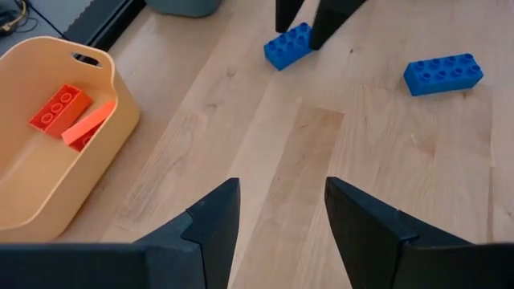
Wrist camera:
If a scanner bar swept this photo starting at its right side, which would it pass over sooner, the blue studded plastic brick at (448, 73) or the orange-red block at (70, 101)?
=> The blue studded plastic brick
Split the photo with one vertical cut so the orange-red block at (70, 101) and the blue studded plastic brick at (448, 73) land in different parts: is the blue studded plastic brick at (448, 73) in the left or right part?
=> Right
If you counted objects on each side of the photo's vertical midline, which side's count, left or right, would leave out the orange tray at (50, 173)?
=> Right
